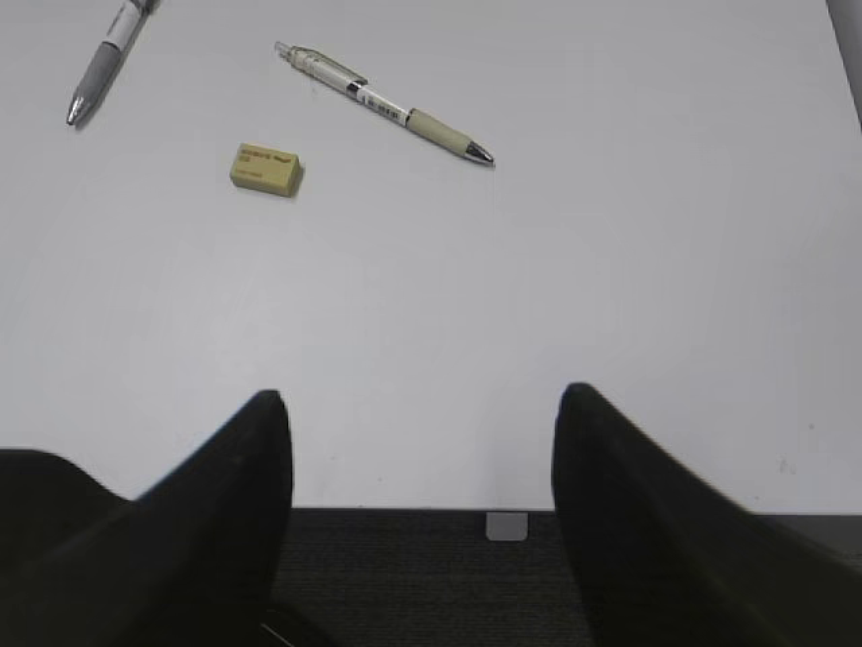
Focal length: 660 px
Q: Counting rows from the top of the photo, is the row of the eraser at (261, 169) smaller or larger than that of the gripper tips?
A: smaller
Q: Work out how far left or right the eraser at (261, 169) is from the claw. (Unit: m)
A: left: 0.083 m
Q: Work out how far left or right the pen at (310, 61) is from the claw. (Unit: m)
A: left: 0.061 m
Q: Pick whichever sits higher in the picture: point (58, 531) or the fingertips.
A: the fingertips
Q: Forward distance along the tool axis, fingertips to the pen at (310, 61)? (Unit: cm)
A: 30.7 cm
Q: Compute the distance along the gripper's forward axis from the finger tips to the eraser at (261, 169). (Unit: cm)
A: 25.3 cm
